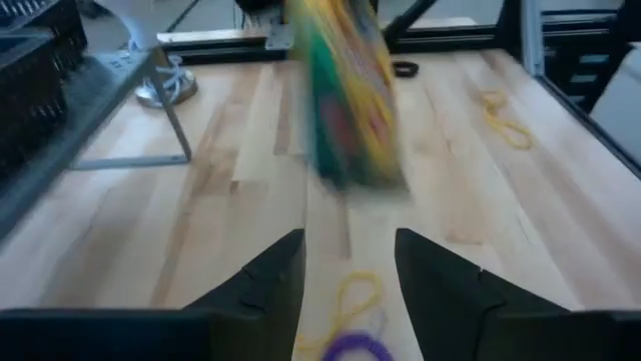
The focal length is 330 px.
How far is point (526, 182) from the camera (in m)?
0.354
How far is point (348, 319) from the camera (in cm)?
24.9
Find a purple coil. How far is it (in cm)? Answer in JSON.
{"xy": [348, 342], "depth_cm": 23.4}
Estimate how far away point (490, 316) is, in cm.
5.8
